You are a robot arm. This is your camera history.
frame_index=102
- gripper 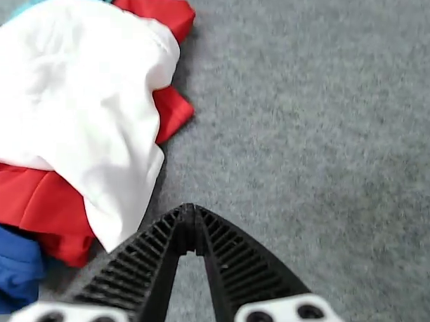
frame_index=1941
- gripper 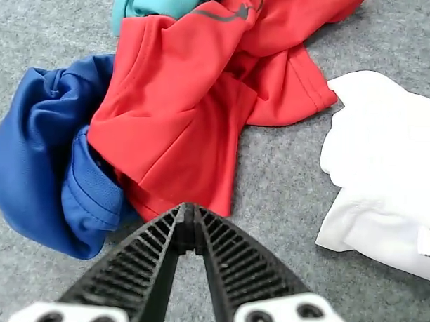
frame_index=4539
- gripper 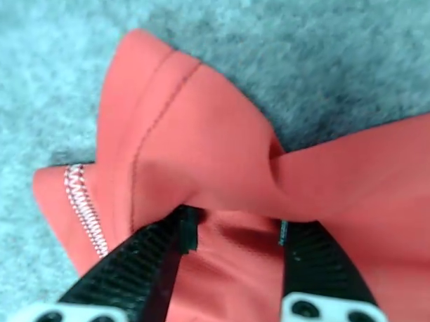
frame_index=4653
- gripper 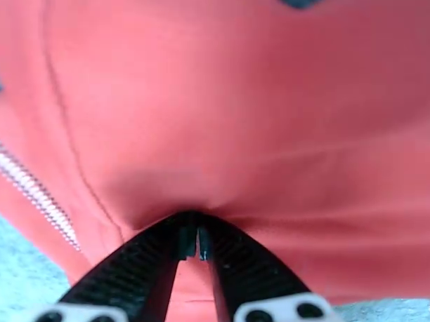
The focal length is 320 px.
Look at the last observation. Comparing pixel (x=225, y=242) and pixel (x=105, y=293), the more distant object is pixel (x=225, y=242).
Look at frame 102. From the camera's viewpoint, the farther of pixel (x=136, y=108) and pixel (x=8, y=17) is pixel (x=8, y=17).
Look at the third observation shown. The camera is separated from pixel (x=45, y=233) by 12 centimetres.
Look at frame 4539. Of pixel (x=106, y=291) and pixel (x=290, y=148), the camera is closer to pixel (x=106, y=291).
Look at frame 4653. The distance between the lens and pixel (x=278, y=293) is 8 centimetres.
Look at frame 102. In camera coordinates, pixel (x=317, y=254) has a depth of 26 centimetres.
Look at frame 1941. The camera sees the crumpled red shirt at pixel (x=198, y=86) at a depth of 21 centimetres.
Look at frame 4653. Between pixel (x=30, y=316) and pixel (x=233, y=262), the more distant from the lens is pixel (x=233, y=262).
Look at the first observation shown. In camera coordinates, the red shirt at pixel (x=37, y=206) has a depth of 22 centimetres.
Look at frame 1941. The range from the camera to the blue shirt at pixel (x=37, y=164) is 19 centimetres.
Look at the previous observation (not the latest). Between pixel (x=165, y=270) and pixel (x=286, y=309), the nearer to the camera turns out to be pixel (x=286, y=309).
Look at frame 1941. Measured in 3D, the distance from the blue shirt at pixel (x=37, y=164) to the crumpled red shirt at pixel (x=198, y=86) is 11 centimetres.
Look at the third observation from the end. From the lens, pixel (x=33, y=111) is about 20 centimetres away.
